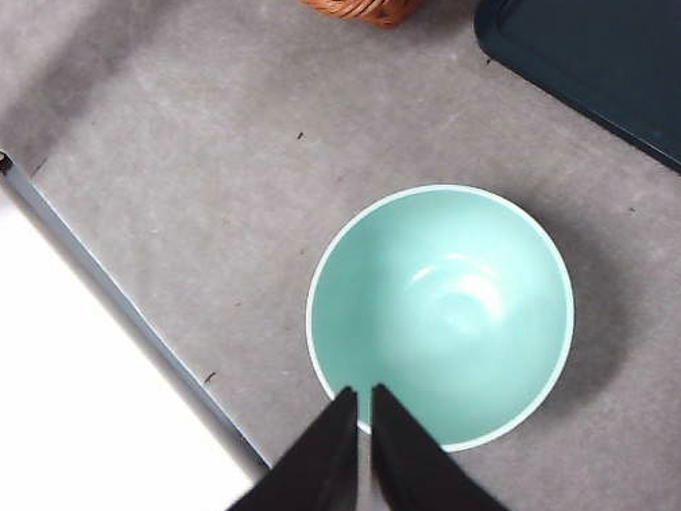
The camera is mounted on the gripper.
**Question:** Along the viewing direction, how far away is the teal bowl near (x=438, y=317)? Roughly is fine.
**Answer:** It's roughly 31 cm from the lens.

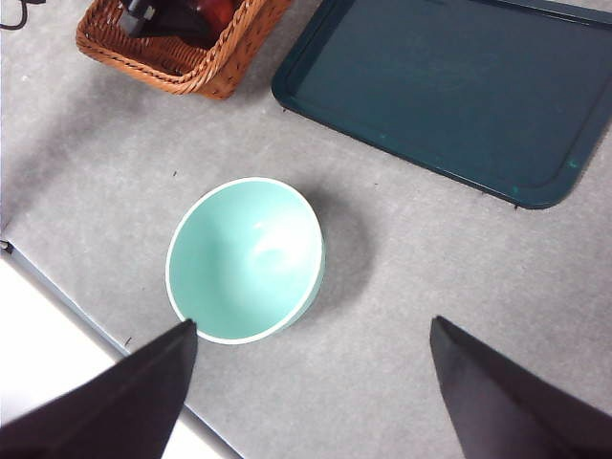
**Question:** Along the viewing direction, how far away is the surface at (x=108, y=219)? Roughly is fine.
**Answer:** It's roughly 42 cm from the lens.

